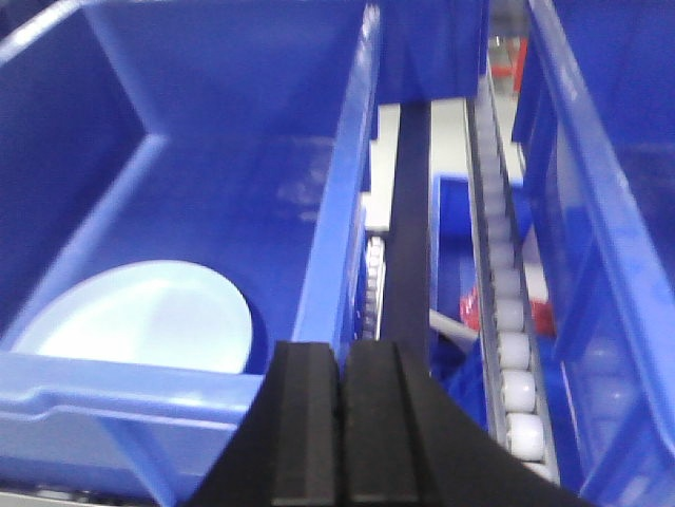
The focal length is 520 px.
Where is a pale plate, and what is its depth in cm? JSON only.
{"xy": [143, 316], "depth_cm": 46.5}
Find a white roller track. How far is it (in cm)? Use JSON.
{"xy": [506, 316], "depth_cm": 43.8}
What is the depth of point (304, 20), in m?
0.544
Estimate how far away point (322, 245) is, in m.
0.262
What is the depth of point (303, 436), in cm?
8.3
